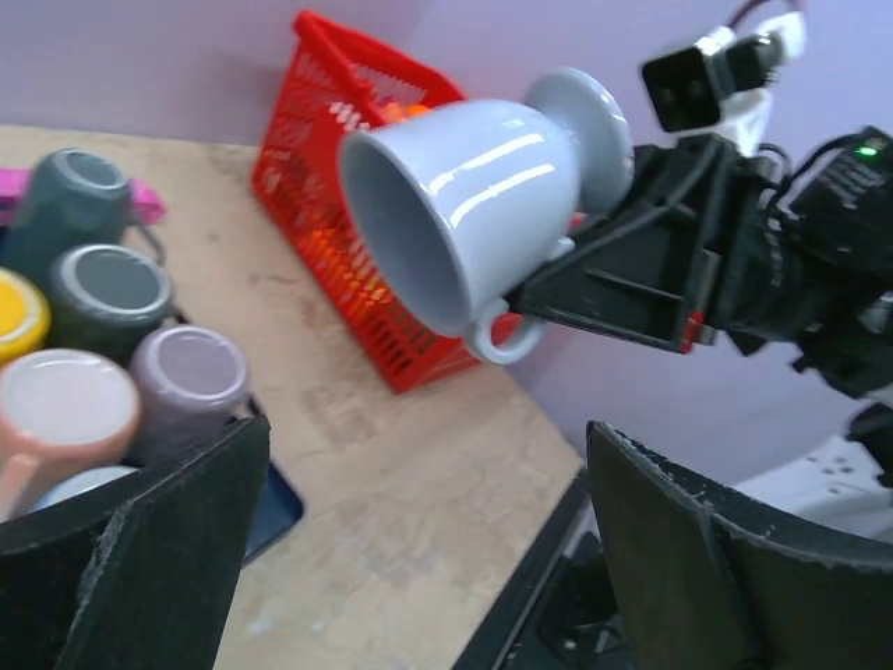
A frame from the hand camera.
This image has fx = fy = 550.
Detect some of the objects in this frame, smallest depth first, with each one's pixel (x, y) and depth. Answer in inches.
1. pink mug: [64, 413]; 12.8 in
2. yellow mug: [24, 310]; 14.0 in
3. mauve mug: [105, 299]; 15.6 in
4. mauve mug: [190, 380]; 15.7 in
5. red plastic basket: [338, 81]; 23.8 in

